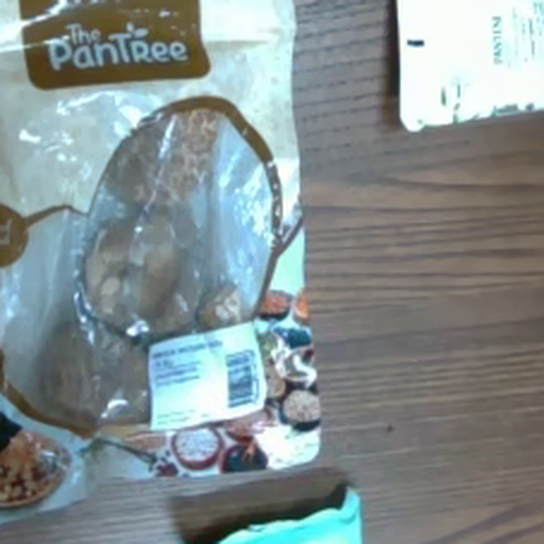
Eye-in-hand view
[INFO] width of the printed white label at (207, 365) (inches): 1.8
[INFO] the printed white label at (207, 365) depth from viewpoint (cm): 31.5
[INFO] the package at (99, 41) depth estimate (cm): 29.6
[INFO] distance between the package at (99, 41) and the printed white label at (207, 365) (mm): 135
